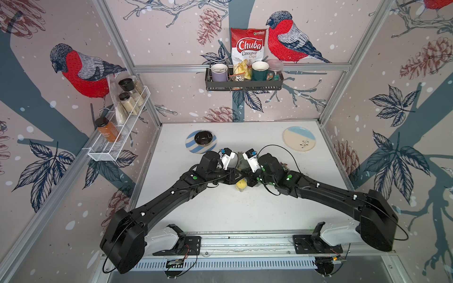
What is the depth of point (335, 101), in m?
1.117
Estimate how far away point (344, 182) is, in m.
0.949
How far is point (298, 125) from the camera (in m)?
1.233
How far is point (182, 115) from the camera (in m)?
1.239
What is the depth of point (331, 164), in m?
1.023
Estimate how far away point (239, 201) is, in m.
0.870
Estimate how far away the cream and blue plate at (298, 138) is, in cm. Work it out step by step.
Physical span ≈ 21.9 cm
Opposite edges: (282, 138), (315, 138)
Span in pixels = 315 - 282 = 33 px
Focal length ≈ 170 px
Distance from the camera = focal length × physical span / span in pixels = 170 × 21.9 / 33 = 112.8 cm
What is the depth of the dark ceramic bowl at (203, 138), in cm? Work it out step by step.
Physical span ≈ 12.0 cm
Opposite edges: (193, 138), (213, 138)
Span in pixels = 213 - 193 = 20 px
Distance from the camera = focal length × physical span / span in pixels = 170 × 12.0 / 20 = 102.0 cm
